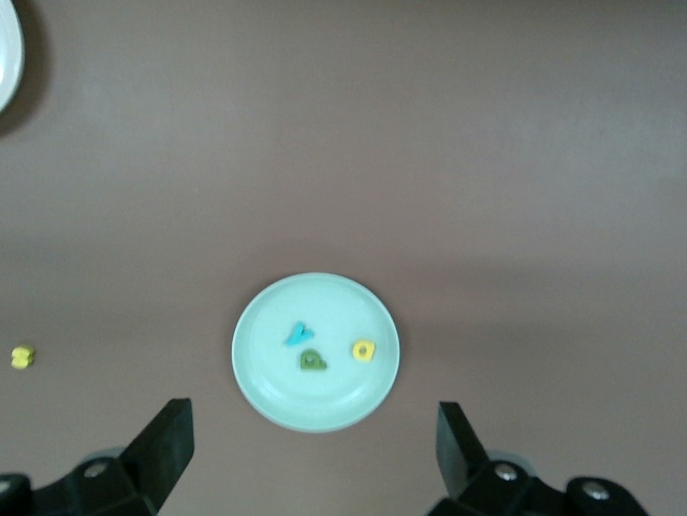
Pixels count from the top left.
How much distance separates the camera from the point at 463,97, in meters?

About 0.460 meters from the camera.

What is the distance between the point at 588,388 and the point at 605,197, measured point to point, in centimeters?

It comes to 24.4 centimeters.

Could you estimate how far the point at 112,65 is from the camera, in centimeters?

Approximately 44.4 centimeters.

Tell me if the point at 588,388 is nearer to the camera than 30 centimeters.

Nope

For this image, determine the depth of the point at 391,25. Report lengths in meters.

It's about 0.444 meters away.

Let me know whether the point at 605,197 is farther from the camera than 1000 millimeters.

Nope

